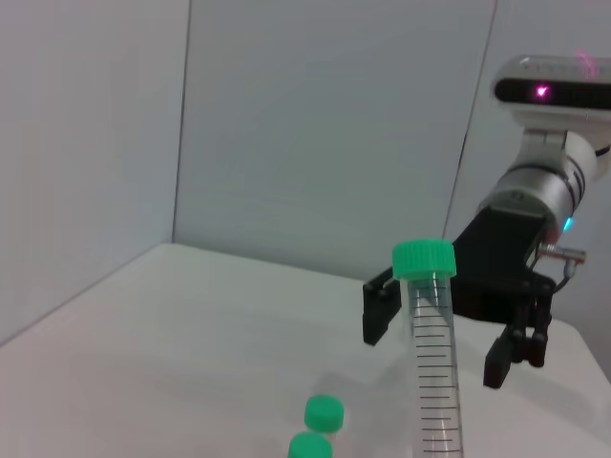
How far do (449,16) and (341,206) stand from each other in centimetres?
28.1

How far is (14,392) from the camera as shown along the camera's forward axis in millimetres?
464

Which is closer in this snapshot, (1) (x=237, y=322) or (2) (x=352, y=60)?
(1) (x=237, y=322)

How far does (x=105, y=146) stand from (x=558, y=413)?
0.54 metres

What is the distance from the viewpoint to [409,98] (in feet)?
2.52

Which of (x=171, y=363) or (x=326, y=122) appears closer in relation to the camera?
(x=171, y=363)

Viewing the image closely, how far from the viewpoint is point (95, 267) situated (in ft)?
2.19

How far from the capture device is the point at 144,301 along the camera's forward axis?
658mm

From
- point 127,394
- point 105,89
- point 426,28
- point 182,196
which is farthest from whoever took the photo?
point 182,196

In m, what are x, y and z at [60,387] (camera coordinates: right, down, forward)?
(-0.195, 0.127, 0.479)

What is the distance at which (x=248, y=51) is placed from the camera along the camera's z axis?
2.582 ft

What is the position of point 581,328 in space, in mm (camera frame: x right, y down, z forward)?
(392, 134, 816)

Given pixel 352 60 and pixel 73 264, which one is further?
pixel 352 60

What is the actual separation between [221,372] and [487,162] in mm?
454

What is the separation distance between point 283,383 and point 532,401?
249 millimetres

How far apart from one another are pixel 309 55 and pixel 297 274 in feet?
0.97

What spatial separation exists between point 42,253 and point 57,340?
0.274ft

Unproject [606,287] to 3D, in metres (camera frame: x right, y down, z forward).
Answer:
(0.415, 0.075, 0.795)

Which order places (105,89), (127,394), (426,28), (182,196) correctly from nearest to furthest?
(127,394) < (105,89) < (426,28) < (182,196)

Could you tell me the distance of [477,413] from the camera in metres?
0.54

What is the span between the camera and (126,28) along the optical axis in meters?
0.63

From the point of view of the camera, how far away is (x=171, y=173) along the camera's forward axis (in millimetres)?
828

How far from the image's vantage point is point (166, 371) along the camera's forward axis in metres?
0.53
